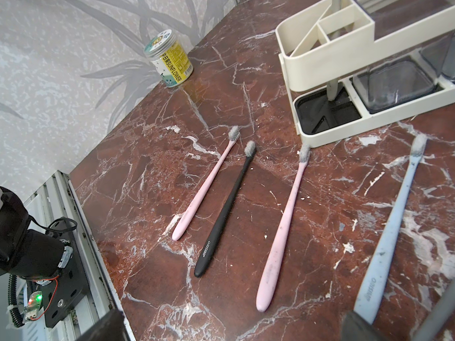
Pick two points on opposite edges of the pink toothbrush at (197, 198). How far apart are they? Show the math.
Real size: about 18.2 cm
Opposite edges: (174, 240), (237, 127)
Size in pixels = sqrt((237 - 174)^2 + (240 - 127)^2) = 129 px
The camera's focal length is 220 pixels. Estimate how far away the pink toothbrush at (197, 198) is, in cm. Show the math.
Depth = focal length * real size / size in pixels = 220 * 18.2 / 129 = 31.0 cm
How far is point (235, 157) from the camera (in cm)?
33.6
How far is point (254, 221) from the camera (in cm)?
26.6
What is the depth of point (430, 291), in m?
0.171
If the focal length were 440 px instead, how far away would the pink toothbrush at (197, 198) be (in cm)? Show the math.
Depth = focal length * real size / size in pixels = 440 * 18.2 / 129 = 62.1 cm
